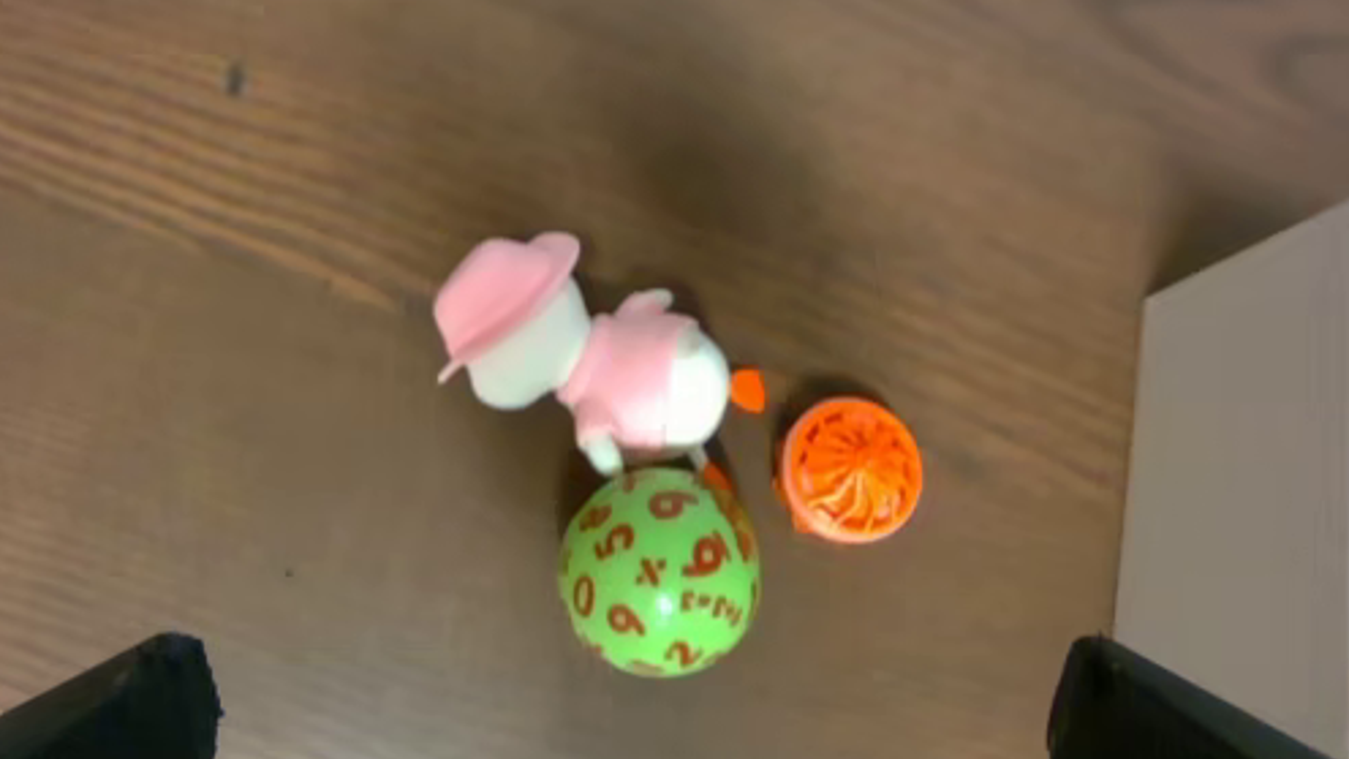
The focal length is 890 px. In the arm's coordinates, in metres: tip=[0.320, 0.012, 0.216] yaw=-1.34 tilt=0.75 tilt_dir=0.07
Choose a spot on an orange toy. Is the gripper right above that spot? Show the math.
Orange toy: pixel (849, 452)
Where the gripper would land: (519, 642)
Offset right in the picture ≈ 0.115 m
Offset up in the picture ≈ 0.067 m
Picture right, in the arm's axes = (cos(yaw), sin(yaw)) = (cos(-1.34), sin(-1.34)) = (0.229, -0.973)
Picture up, in the arm's axes = (-sin(yaw), cos(yaw)) = (0.973, 0.229)
Move = offset right × picture right + offset up × picture up = 0.115 × (0.229, -0.973) + 0.067 × (0.973, 0.229) = (0.092, -0.097) m
Target = tip + move = (0.320, 0.012) + (0.092, -0.097) = (0.412, -0.085) m
Distance to move = √(0.092² + (-0.097)²) = 0.134 m
Lined up (within 0.02 m)? 0.134 ≥ 0.02, so no
